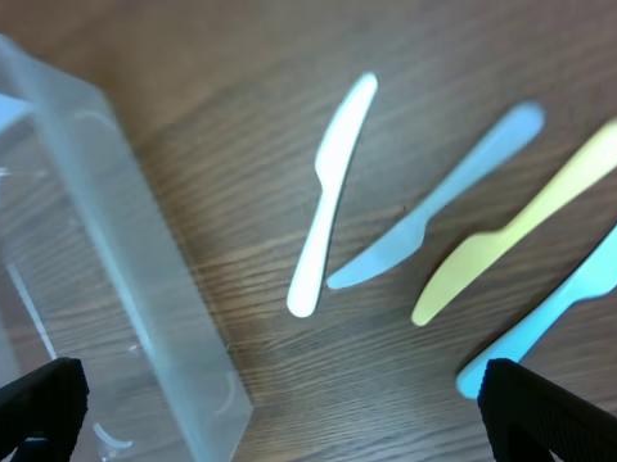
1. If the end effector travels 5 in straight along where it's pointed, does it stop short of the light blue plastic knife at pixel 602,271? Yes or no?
yes
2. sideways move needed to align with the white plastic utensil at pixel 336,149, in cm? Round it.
4 cm right
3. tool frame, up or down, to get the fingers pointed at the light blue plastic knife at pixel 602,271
down
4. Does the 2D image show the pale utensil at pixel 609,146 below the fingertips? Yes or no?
no
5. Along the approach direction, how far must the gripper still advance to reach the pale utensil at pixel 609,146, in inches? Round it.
7 in
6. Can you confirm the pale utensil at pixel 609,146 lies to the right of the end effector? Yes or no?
yes
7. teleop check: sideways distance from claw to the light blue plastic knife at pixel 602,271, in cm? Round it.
20 cm right
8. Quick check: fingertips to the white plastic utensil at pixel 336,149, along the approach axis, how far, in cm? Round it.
22 cm
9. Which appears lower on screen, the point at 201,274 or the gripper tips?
the gripper tips
